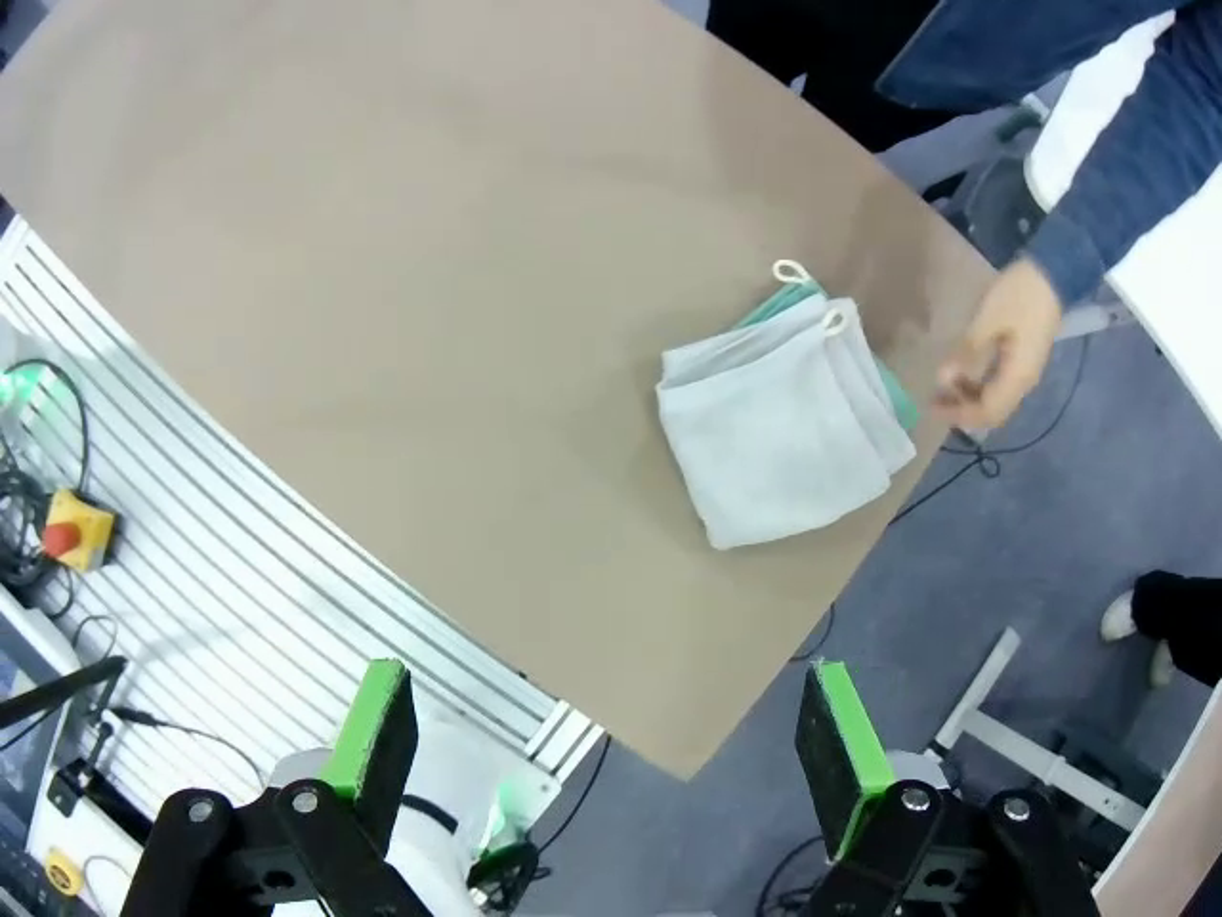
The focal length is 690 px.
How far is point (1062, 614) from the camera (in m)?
1.601
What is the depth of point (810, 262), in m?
0.608
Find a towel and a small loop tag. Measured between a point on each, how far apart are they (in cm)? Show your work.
Towel: pixel (787, 438), depth ≈ 55.5 cm
Small loop tag: pixel (787, 272), depth ≈ 60.6 cm
Difference across the image ≈ 15.8 cm
Depth difference = 60.6 - 55.5 = 5.1 cm
Total distance = √(difference across the image² + depth difference²) = √(15.8² + 5.1²) = 16.6 cm
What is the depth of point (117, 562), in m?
0.683
